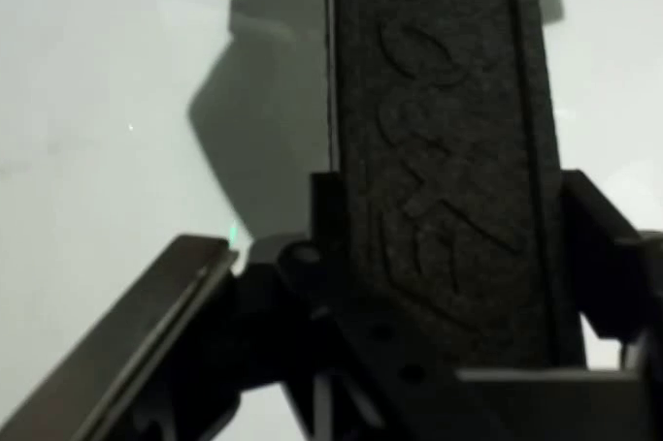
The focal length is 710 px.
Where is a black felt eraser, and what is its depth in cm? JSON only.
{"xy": [449, 133], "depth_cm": 15.4}
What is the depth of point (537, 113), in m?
0.154
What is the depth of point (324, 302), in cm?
10.2
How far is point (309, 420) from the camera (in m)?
0.114
